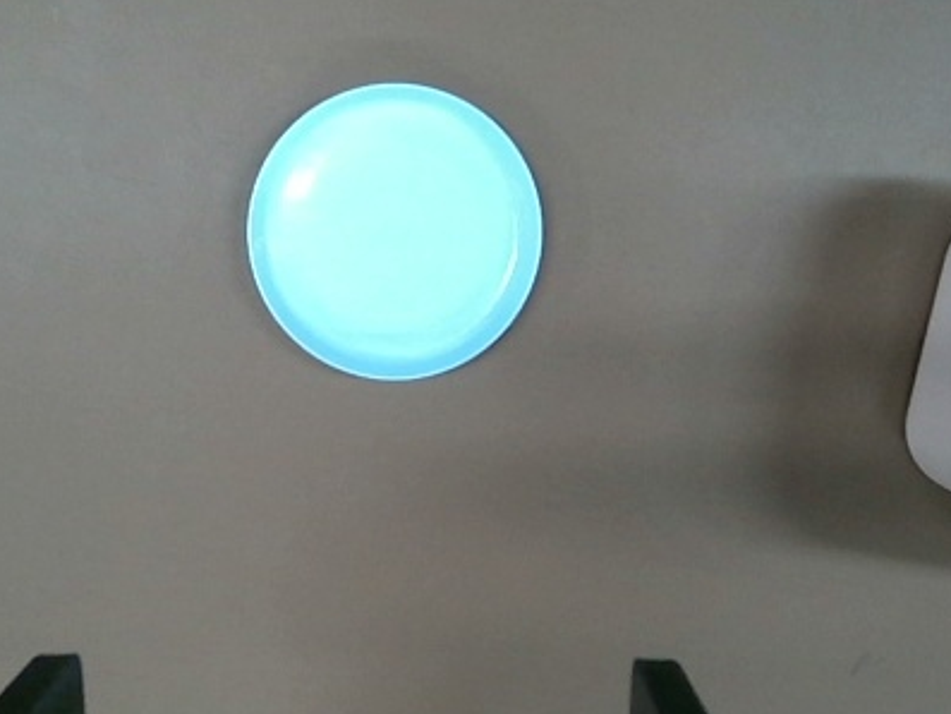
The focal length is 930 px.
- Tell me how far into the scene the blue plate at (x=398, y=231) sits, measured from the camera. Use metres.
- 0.599 m.
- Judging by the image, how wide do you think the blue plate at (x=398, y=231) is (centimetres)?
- 18.7 cm.
